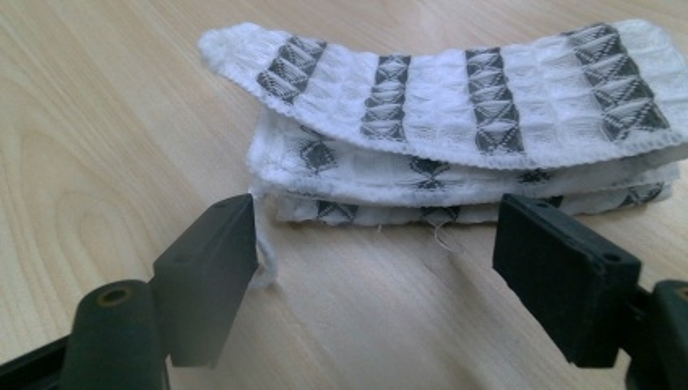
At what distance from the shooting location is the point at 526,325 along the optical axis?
11.0 centimetres

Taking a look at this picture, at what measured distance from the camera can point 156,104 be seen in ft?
0.494

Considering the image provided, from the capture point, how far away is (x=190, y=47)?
16.9 centimetres

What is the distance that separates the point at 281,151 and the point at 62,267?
0.083 m

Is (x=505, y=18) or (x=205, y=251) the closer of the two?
(x=205, y=251)

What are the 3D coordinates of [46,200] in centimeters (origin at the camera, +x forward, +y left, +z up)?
(12.7, 10.8, -0.2)

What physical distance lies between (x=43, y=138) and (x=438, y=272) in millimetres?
162

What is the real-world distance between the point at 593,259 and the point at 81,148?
0.170 metres

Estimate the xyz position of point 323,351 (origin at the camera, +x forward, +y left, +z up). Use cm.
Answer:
(10.5, 0.6, -4.7)

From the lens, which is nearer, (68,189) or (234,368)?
(234,368)

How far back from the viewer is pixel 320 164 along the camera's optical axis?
0.110 meters

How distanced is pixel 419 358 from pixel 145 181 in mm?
115

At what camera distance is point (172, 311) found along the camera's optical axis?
6.2cm

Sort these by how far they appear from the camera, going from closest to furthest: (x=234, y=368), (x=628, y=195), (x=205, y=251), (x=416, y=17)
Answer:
(x=205, y=251)
(x=234, y=368)
(x=628, y=195)
(x=416, y=17)

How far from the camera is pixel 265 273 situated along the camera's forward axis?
11.6cm

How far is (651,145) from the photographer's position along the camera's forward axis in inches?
3.76

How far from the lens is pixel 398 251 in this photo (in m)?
0.121
